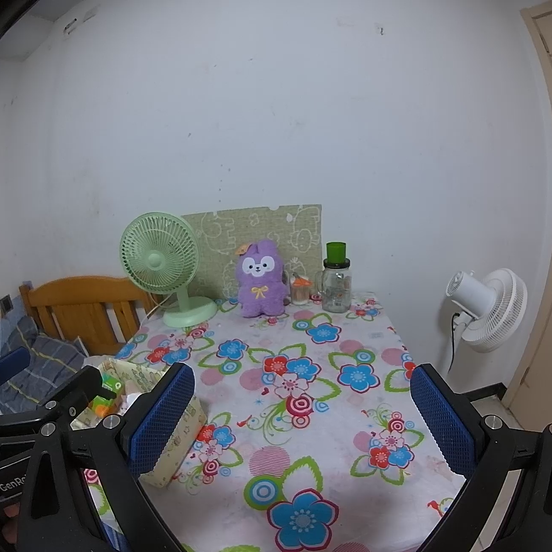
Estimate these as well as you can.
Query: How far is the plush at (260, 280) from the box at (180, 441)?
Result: I'd say 48.3 centimetres.
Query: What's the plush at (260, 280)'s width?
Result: About 13.3 centimetres.
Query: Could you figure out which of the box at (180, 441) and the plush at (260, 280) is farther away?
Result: Probably the plush.
